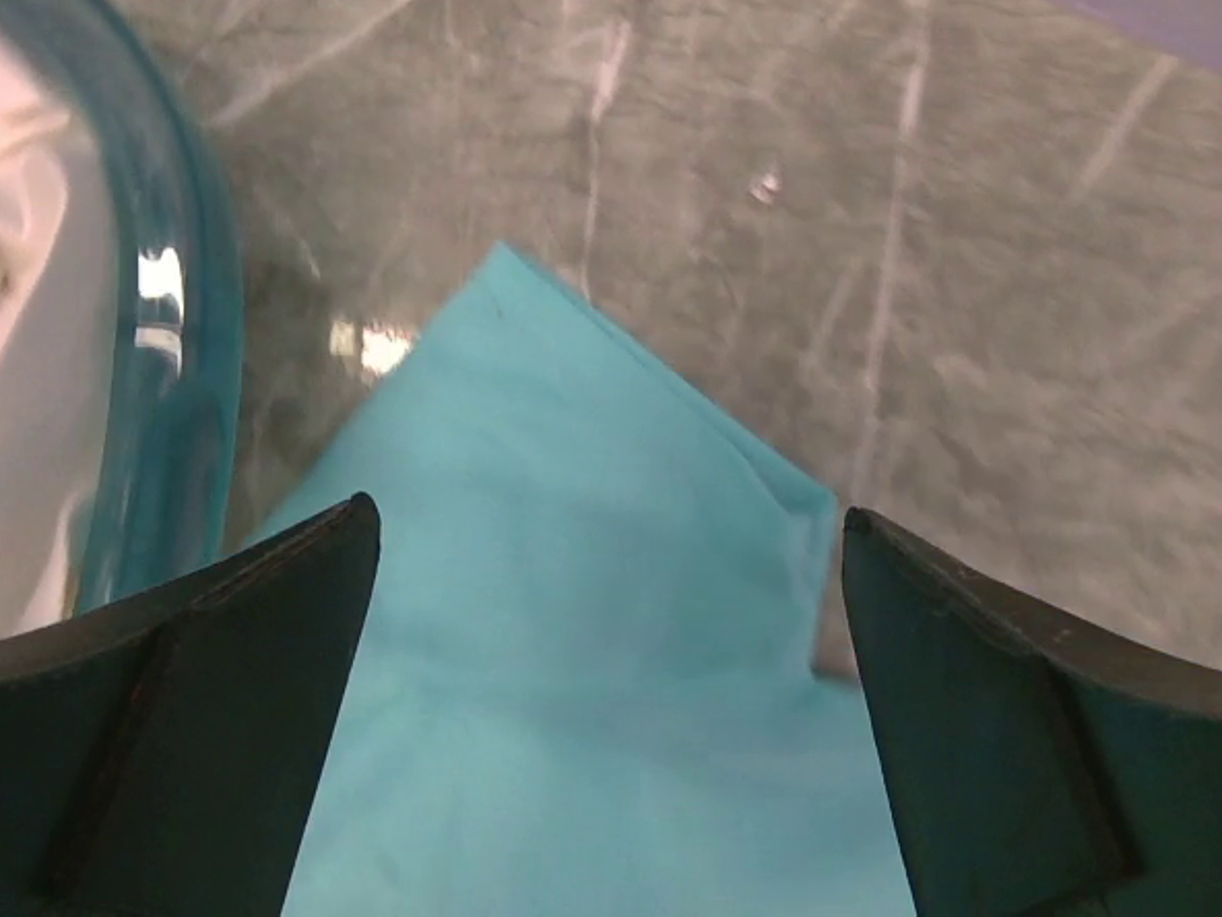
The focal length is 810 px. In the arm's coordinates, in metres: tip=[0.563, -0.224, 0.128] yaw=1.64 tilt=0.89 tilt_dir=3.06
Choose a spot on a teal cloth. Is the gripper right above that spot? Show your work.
Teal cloth: at (589, 725)
Spot straight below the gripper: (557, 480)
Gap right in the image ≈ 0.012 m
Gap up in the image ≈ -0.079 m
Image right, in the arm's axes = (cos(yaw), sin(yaw)) = (cos(1.64), sin(1.64)) = (-0.069, 0.998)
Image up, in the arm's axes = (-sin(yaw), cos(yaw)) = (-0.998, -0.069)
Move = gap right × image right + gap up × image up = 0.012 × (-0.069, 0.998) + (-0.079) × (-0.998, -0.069) = (0.078, 0.017) m
New position = tip + move = (0.563, -0.224) + (0.078, 0.017) = (0.641, -0.207) m
Distance to move = √(0.078² + 0.017²) = 0.080 m
Lined up (within 0.02 m)? 0.080 ≥ 0.02, so no
